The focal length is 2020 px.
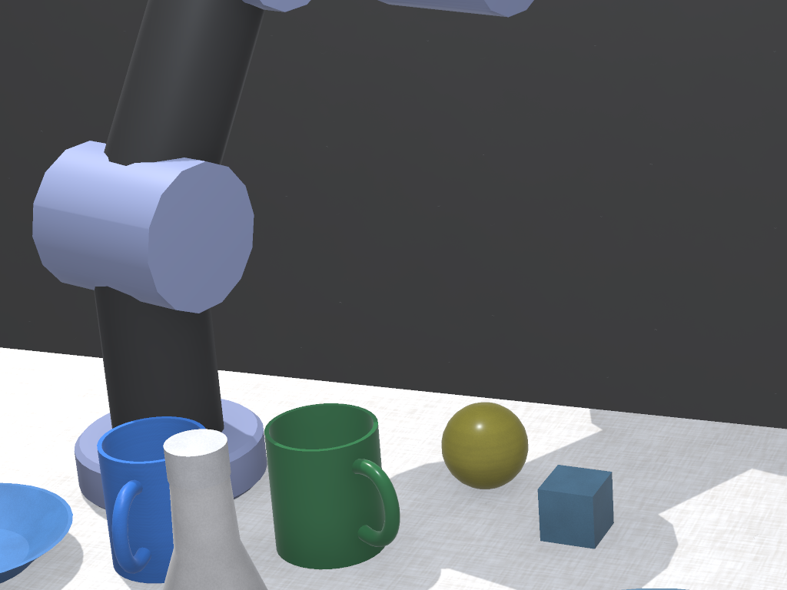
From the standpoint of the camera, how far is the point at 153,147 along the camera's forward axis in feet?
4.41

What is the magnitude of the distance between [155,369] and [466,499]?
23.0 centimetres

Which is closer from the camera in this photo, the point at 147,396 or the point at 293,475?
the point at 293,475

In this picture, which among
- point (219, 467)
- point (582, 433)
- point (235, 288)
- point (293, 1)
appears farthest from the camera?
point (235, 288)

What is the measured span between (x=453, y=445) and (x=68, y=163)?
32.4 centimetres

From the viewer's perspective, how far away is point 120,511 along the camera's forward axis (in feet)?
4.10

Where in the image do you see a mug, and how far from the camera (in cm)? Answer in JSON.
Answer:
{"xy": [329, 486], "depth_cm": 128.0}

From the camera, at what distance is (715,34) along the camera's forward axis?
1.50m

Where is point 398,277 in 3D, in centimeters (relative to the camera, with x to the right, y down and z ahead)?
(0.4, -1.4, 168.3)

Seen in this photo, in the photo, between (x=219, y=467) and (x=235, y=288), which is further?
(x=235, y=288)

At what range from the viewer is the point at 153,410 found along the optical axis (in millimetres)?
1385

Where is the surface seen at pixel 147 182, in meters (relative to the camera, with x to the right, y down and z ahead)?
(-0.162, -0.074, 1.323)

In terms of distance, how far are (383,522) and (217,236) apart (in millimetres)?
222

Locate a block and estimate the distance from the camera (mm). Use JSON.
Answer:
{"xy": [576, 506], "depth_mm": 1295}

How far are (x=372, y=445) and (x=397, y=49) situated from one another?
1.414ft

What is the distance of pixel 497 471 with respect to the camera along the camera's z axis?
136.3 cm

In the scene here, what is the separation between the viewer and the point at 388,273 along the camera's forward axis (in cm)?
168.5

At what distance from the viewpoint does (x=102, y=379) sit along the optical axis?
162.4 centimetres

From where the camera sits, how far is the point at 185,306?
4.409 ft
